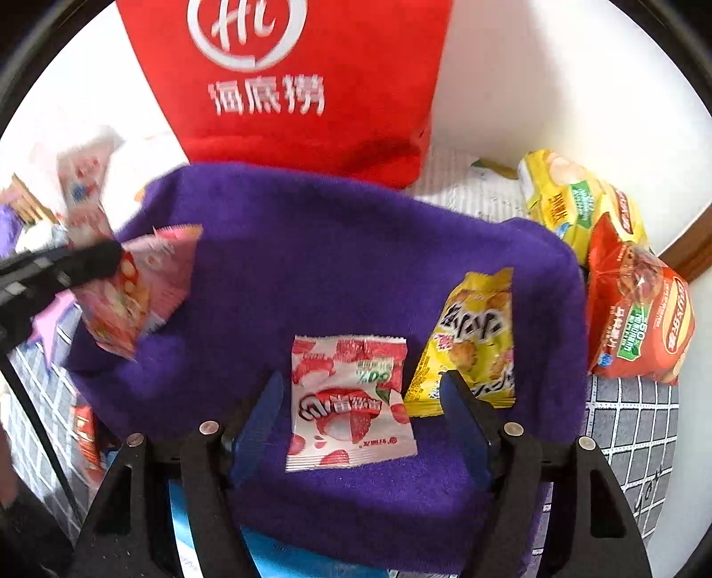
Estimate how far from the lens the yellow snack packet at (471, 342) is.
(A) 17.2 cm
(B) 11.9 cm
(C) 8.2 cm
(D) 5.6 cm
B
How far is the spot at (329, 295) away from the spot at (297, 259)?
(A) 3.4 cm
(B) 5.1 cm
A
What depth does the camera see the yellow bag at (574, 200) at?
(A) 23.3 cm
(B) 15.6 cm
B
Tell me whether the white-and-red fruit candy packet at (349, 405) is closer to the camera than the purple cloth at (334, 248).
(A) Yes
(B) No
A
